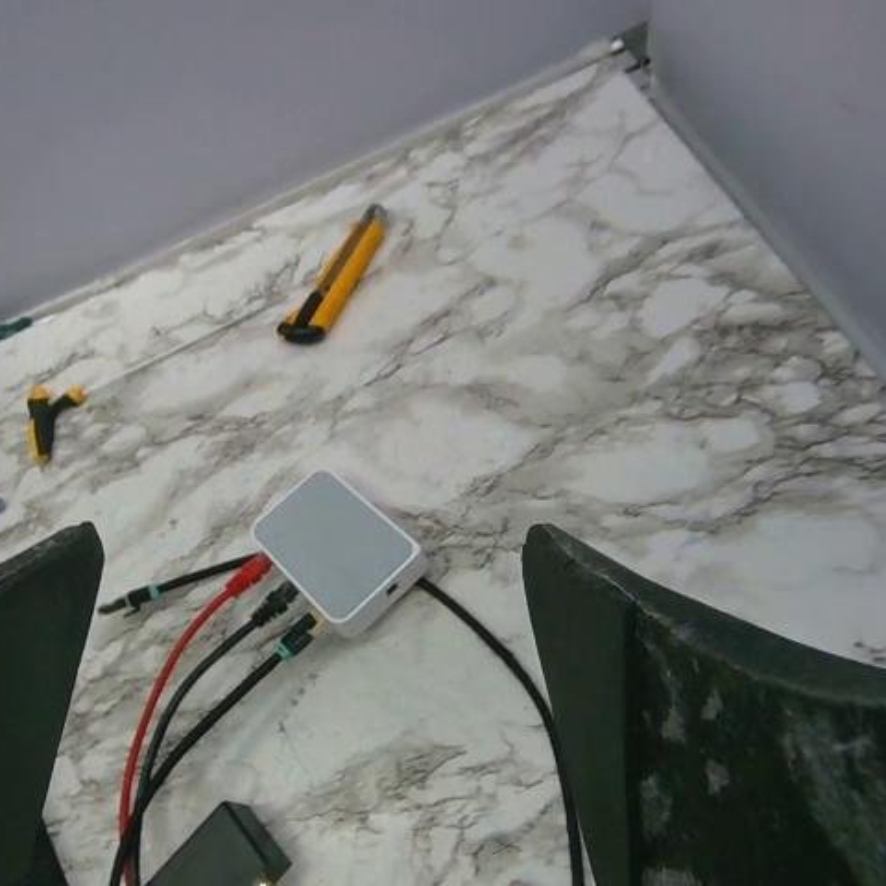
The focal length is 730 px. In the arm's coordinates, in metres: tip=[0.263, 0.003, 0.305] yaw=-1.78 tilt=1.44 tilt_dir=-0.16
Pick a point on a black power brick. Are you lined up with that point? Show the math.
Black power brick: pixel (229, 850)
Going straight down, the gripper lands at: (523, 759)
Error right in the image ≈ -0.157 m
Error up in the image ≈ -0.040 m
Image right, in the arm's axes = (cos(yaw), sin(yaw)) = (cos(-1.78), sin(-1.78)) = (-0.208, -0.978)
Image up, in the arm's axes = (-sin(yaw), cos(yaw)) = (0.978, -0.208)
Move = error right × image right + error up × image up = -0.157 × (-0.208, -0.978) + (-0.040) × (0.978, -0.208) = (-0.006, 0.162) m
New position = tip + move = (0.263, 0.003) + (-0.006, 0.162) = (0.257, 0.165) m
Length of the move = √((-0.006)² + 0.162²) = 0.162 m
Lined up (within 0.02 m)? 0.162 ≥ 0.02, so no
